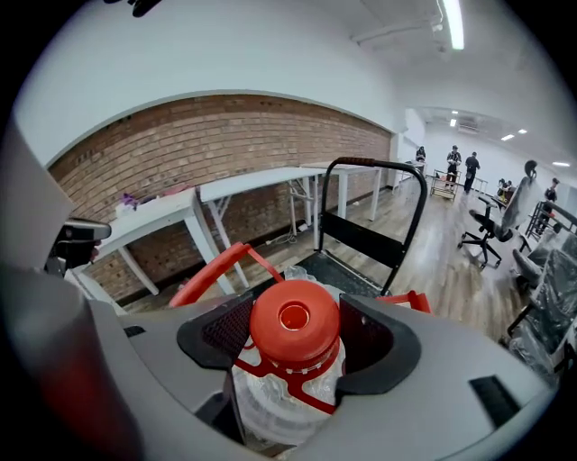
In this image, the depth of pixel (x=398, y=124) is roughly 218.8 cm.
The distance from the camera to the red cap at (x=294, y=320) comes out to 8.1 cm.
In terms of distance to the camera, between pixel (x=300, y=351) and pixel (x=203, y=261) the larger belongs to pixel (x=203, y=261).
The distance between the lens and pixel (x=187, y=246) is 102.4 cm.
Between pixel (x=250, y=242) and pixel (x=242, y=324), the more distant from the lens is pixel (x=250, y=242).
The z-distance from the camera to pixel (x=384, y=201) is 231.9 cm.
